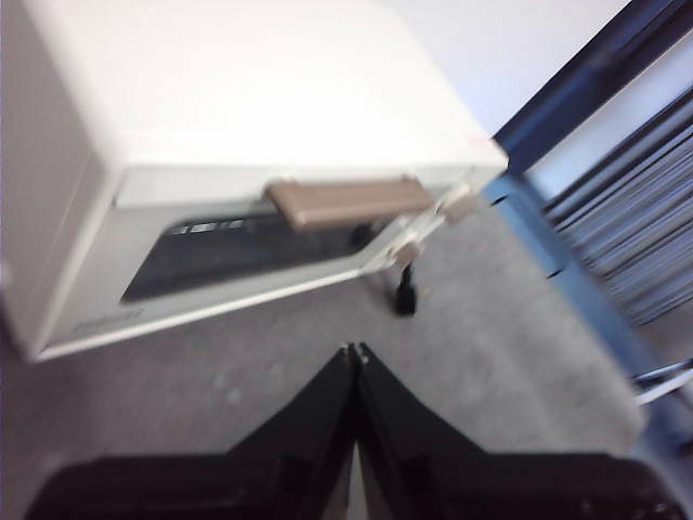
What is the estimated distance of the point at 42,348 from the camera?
290 mm

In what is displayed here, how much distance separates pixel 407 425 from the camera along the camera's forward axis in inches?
3.42

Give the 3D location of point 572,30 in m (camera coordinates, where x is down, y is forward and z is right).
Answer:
(-0.614, 1.319, 0.581)

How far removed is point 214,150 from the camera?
8.52 inches

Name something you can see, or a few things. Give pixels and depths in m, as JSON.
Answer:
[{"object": "bronze handle", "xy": [347, 203], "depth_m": 0.282}]

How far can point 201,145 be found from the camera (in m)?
0.213

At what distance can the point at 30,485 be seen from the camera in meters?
0.281

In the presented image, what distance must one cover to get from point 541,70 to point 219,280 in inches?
54.38

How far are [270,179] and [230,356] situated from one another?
206 millimetres

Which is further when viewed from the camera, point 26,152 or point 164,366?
point 164,366

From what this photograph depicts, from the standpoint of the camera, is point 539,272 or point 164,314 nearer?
point 164,314

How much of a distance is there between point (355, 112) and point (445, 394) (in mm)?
338

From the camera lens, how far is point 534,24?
1208 mm

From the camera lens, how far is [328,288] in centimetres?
52.5

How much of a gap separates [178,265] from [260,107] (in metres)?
0.104

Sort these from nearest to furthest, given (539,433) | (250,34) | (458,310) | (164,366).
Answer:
(250,34) → (164,366) → (539,433) → (458,310)

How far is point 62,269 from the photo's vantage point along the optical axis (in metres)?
0.233

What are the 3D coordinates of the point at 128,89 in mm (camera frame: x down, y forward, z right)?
(-71, 204, -93)
